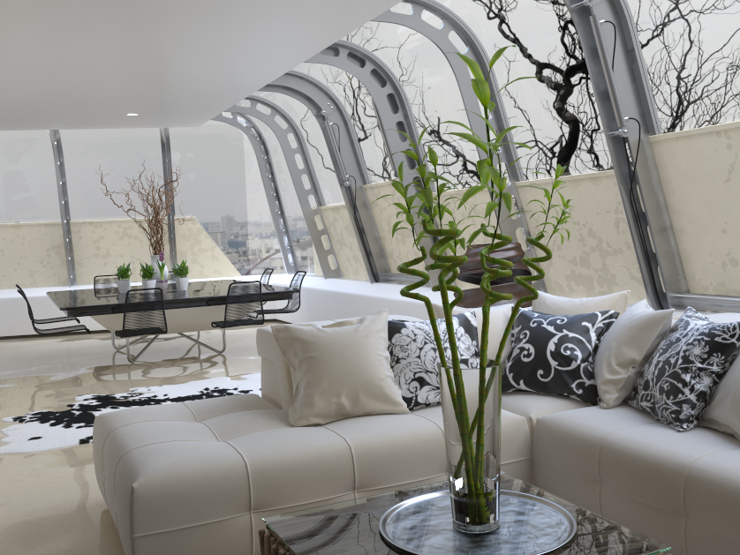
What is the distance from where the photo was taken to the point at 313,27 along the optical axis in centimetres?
579

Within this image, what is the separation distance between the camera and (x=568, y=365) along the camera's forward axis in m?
3.96

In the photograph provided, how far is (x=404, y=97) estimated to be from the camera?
313 inches

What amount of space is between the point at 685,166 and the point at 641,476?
2642 mm

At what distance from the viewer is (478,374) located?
239 centimetres

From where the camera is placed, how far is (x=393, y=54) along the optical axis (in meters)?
7.52

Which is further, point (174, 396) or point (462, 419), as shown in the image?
point (174, 396)

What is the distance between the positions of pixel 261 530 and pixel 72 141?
33.4 ft

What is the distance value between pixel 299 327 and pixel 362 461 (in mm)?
839

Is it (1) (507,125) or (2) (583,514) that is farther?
(1) (507,125)

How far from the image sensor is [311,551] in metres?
2.36

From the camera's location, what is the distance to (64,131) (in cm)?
1140

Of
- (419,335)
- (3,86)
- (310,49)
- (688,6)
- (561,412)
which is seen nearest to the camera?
(561,412)

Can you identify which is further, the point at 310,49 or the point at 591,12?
the point at 310,49

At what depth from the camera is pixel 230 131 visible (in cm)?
1190

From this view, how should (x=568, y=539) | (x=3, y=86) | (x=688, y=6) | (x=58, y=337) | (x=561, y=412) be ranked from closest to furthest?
(x=568, y=539)
(x=561, y=412)
(x=688, y=6)
(x=3, y=86)
(x=58, y=337)

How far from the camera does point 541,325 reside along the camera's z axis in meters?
4.14

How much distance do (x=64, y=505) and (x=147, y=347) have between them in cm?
512

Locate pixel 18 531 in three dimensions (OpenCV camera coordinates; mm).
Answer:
(-1696, 1225, 3812)

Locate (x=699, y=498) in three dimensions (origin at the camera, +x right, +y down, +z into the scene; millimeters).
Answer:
(1189, 795, 2840)

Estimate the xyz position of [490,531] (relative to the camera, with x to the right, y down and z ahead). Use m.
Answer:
(0.37, 0.79, 2.45)

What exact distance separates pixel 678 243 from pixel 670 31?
142 centimetres

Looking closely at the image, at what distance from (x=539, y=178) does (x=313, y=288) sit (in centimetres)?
484
